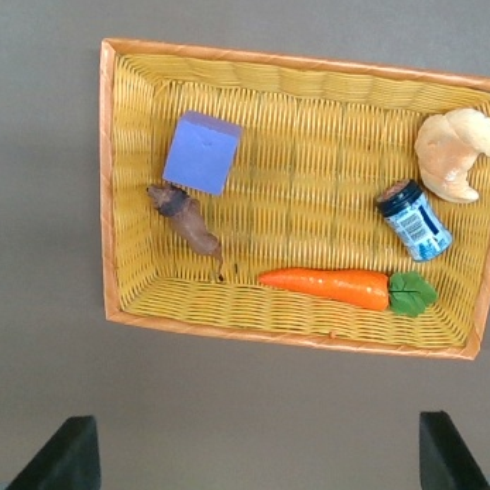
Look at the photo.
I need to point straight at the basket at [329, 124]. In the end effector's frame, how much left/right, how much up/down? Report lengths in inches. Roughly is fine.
Shift 2in to the right and 4in up.

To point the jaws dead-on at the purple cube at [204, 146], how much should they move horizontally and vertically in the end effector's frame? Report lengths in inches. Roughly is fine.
Go 3in to the left and 4in up.

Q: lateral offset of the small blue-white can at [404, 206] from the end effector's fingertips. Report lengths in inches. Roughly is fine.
5in to the right, approximately.

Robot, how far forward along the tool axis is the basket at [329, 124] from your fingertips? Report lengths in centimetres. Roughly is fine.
The basket at [329, 124] is 43cm ahead.

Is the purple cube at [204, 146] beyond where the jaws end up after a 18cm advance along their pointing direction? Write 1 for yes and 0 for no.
1

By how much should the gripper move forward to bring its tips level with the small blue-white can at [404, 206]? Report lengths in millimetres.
Something like 394mm.

